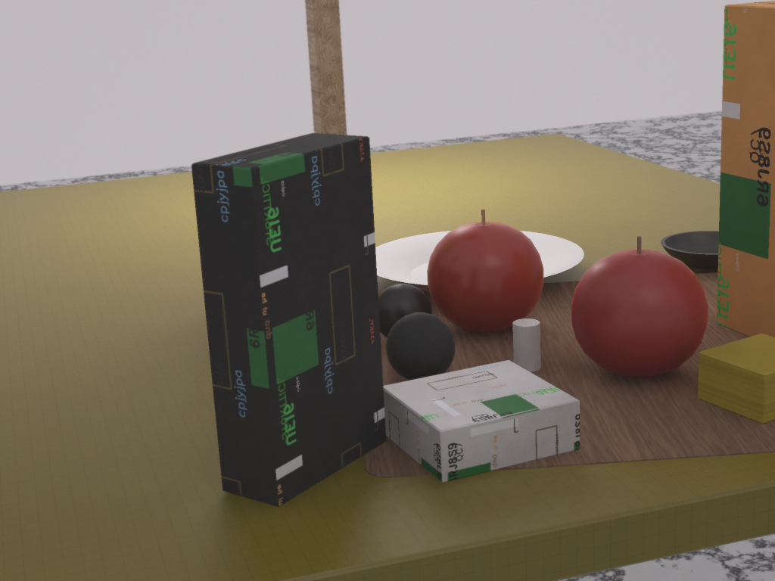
I wonder if the point at (35, 203) is further away from the camera than the box near (480, 419). Yes or no? Answer: Yes.
Which is farther from the spot the photo was taken from, the point at (223, 343) or the cap near (527, 343)? Answer: The cap near (527, 343).
How far from the cap near (527, 343) is the box near (480, 419)? Answer: 14.9 cm.
